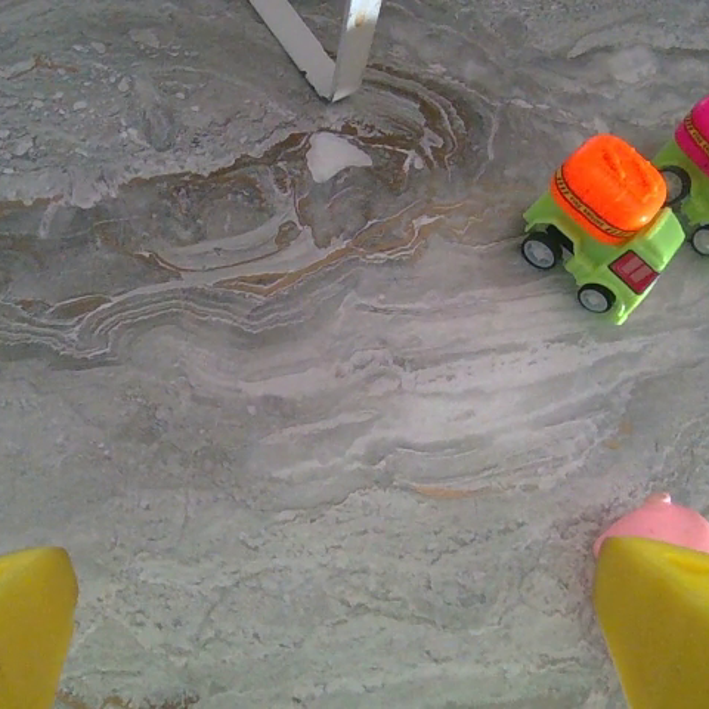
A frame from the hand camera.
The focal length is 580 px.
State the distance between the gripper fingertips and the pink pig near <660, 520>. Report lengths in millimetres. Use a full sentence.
The gap between the jaw tips and the pink pig near <660, 520> is about 104mm.

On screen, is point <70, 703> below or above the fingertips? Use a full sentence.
Point <70, 703> appears below the fingertips in the frame.

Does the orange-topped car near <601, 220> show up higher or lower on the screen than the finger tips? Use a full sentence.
In the image, the orange-topped car near <601, 220> appears higher than the finger tips.

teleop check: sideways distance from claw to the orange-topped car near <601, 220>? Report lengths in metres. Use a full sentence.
To line the gripper up with the orange-topped car near <601, 220>, it needs to move 0.078m right.

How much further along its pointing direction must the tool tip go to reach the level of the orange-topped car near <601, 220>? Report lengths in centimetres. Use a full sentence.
Counting only the direction the gripper points, the orange-topped car near <601, 220> is ahead of the jaw tips by 9.9cm.

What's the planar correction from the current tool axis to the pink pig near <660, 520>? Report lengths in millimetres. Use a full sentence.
In the end effector's frame, pointing the fingers straight at the pink pig near <660, 520> calls for a shift of 86mm right and 32mm down.

